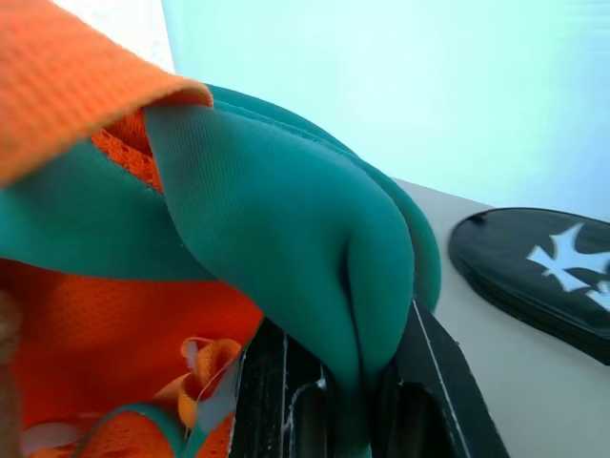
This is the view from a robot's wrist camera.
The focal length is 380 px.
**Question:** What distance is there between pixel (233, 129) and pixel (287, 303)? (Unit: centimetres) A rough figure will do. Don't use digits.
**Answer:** Three centimetres.

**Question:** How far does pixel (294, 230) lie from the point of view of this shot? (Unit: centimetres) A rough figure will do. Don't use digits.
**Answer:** Six centimetres.

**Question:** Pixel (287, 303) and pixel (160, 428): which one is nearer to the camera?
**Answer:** Pixel (287, 303).

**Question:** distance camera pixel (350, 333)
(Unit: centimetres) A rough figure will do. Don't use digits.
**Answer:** Six centimetres.

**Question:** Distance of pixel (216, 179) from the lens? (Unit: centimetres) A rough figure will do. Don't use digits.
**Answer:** Six centimetres.

